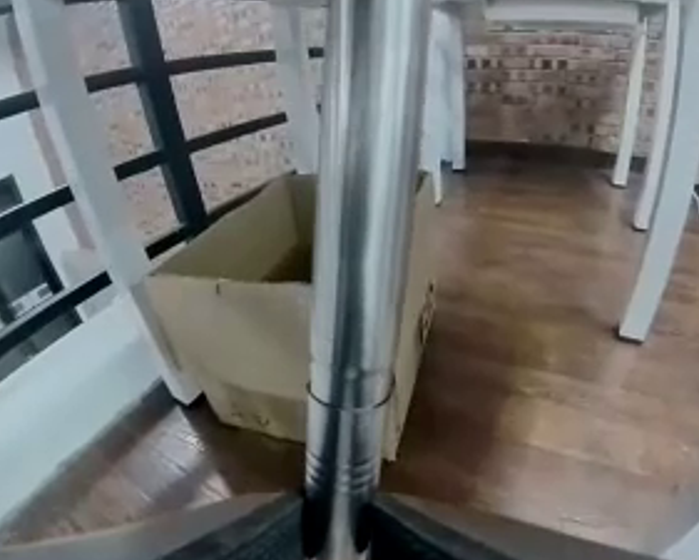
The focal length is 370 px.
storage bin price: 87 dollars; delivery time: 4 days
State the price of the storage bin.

87 dollars

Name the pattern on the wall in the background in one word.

Brick

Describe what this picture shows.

A shiny metal pole stands in front of an open cardboard box on a brown wood-look floor, with white furniture legs, a dark railing and a brick-patterned wall around it.

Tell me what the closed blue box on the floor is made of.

The box is open and brown; it looks like cardboard.

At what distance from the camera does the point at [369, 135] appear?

Estimated at 68 mm.

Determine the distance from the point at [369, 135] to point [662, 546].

Just about 573 mm.

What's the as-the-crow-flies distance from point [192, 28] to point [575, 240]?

The distance is about 2723 mm.

